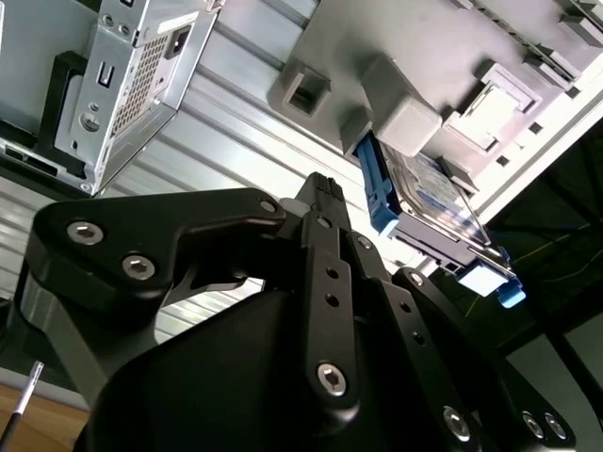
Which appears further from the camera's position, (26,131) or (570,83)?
(570,83)

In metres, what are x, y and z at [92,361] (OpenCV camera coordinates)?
(-0.036, 0.024, 0.064)

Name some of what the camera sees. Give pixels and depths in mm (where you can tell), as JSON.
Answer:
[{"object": "case", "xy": [122, 76], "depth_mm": 167}, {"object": "disk", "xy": [429, 193], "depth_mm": 271}, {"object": "grey fixture", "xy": [397, 56]}]

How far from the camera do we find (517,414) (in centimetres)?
8.1

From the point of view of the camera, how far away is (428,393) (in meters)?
0.070

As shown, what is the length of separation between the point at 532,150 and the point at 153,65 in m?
0.349

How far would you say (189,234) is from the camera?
0.292 ft

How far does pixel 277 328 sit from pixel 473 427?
41mm

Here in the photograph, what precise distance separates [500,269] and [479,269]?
0.73 inches

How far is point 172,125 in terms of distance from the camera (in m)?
0.361

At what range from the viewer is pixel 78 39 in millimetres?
172

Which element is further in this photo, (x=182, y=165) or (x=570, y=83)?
(x=182, y=165)

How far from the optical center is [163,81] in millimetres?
301

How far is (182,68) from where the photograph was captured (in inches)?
12.46

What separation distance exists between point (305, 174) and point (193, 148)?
116mm

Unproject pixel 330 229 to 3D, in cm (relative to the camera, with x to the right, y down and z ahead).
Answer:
(1.0, 0.2, 12.1)

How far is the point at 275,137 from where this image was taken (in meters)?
0.364

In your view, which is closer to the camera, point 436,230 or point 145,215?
point 145,215
